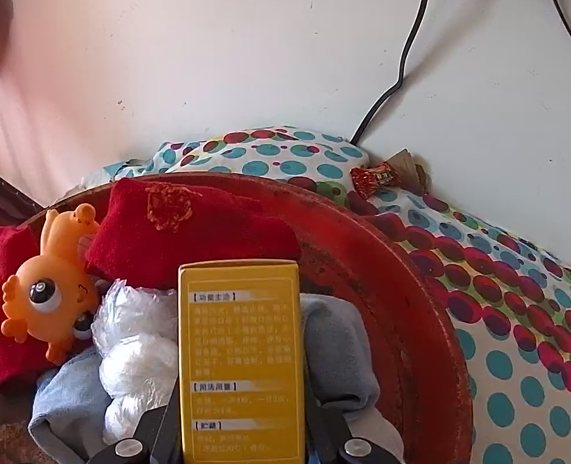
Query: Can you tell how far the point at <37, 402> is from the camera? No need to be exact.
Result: 11 cm
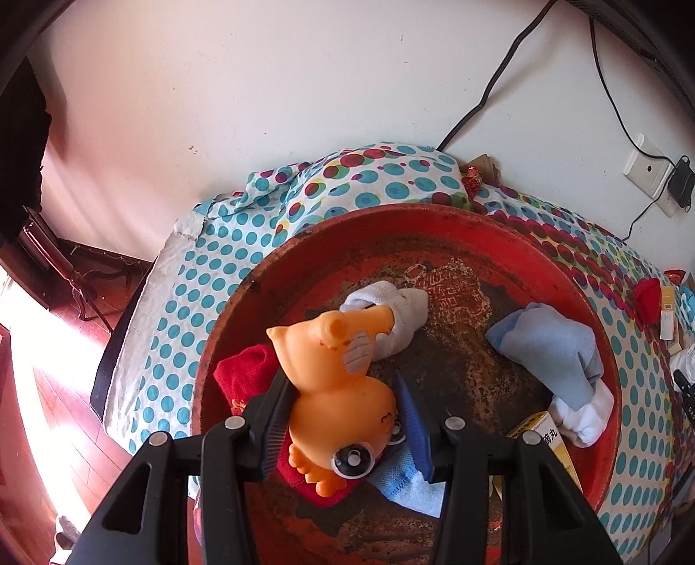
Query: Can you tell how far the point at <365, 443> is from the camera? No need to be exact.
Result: 9 cm
